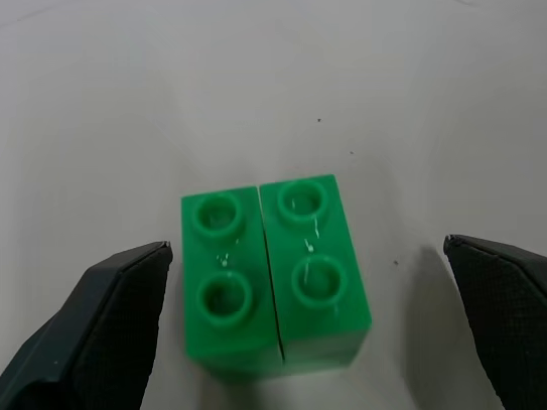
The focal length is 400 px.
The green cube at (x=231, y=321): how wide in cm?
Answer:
1.7 centimetres.
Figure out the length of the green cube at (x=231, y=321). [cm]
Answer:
4.3 centimetres.
